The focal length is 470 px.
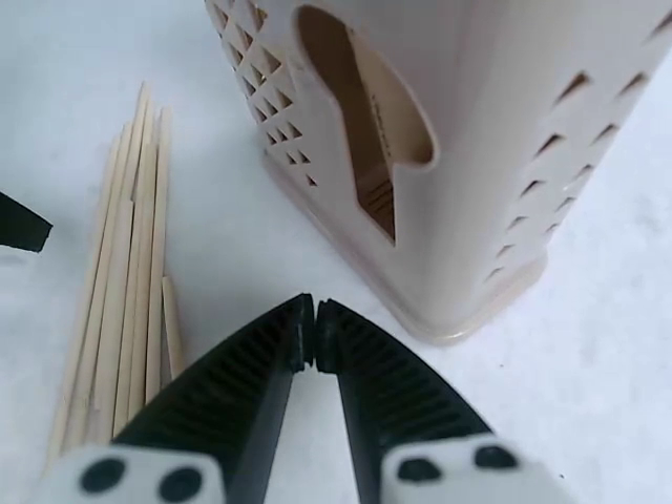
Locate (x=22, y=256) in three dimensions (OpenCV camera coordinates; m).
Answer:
(-0.161, 0.002, 0.237)

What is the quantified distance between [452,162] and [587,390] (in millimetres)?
128

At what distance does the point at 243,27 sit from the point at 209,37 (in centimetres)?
18.8

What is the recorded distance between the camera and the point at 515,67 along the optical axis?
7.3cm

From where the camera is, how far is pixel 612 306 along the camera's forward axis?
19.0 centimetres

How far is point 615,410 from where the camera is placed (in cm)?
17.2

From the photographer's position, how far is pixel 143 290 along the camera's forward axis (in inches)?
8.54

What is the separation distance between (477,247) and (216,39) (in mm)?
257

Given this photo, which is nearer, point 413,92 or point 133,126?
point 413,92

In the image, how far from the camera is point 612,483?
0.528 feet

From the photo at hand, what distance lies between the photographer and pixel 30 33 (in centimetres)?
33.9

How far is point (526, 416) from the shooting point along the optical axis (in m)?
0.175

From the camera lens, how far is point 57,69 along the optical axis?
31.2 centimetres

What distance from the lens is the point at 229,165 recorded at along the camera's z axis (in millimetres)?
251

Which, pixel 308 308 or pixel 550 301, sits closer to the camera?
pixel 308 308

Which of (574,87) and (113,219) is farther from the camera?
(113,219)

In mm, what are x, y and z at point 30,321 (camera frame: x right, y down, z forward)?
(-145, 32, 218)

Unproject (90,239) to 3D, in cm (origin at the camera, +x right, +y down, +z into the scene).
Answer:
(-12.7, -0.6, 23.7)

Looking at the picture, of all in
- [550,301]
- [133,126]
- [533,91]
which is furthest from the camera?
[133,126]

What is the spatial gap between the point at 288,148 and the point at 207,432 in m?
0.132

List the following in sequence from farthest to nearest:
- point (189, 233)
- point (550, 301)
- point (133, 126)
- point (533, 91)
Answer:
1. point (133, 126)
2. point (189, 233)
3. point (550, 301)
4. point (533, 91)

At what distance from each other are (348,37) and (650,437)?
0.167 metres
